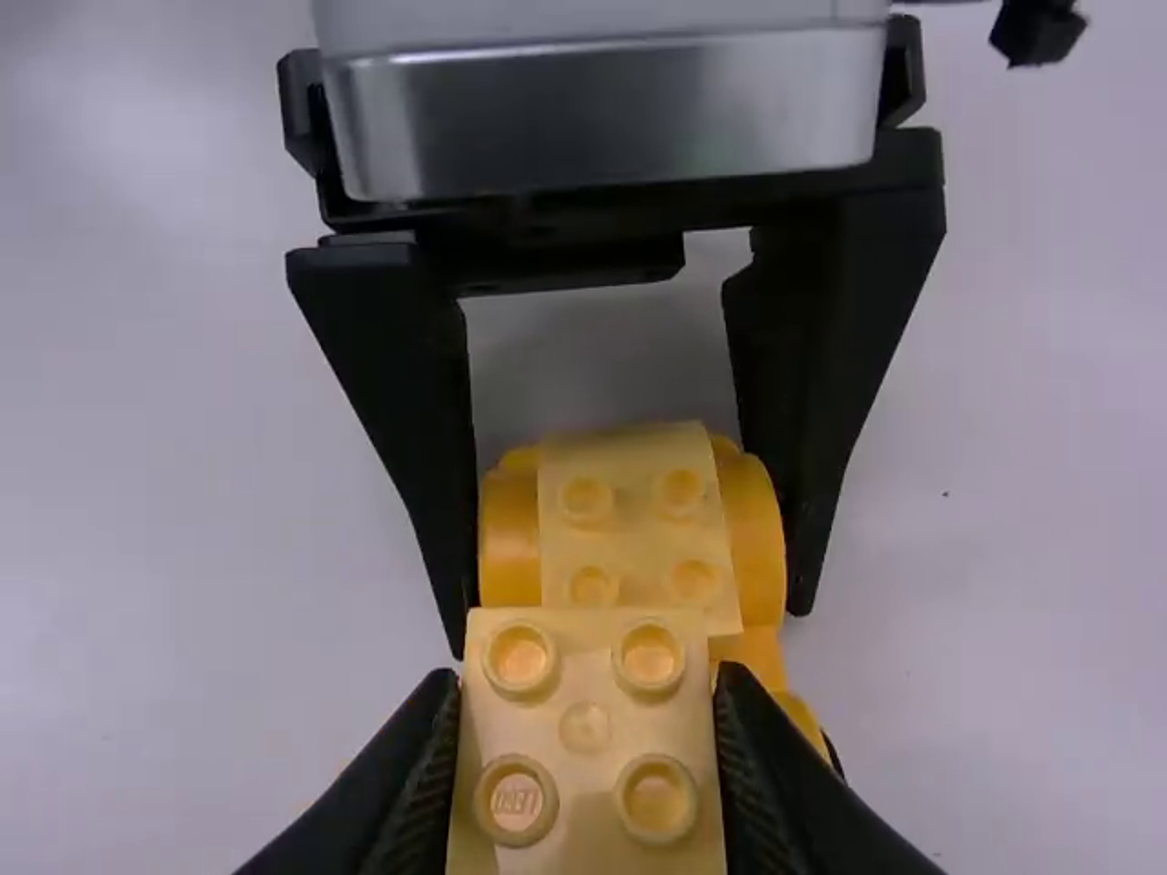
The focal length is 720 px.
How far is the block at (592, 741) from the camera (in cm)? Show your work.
Actual size ≈ 3.1 cm
Opposite edges: (460, 741), (713, 741)
Size in pixels = 713 - 460 = 253 px
Depth = focal length × actual size / size in pixels = 720 × 3.1 / 253 = 8.8 cm
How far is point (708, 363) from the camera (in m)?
0.18
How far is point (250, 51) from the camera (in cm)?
25.9
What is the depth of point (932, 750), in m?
0.14
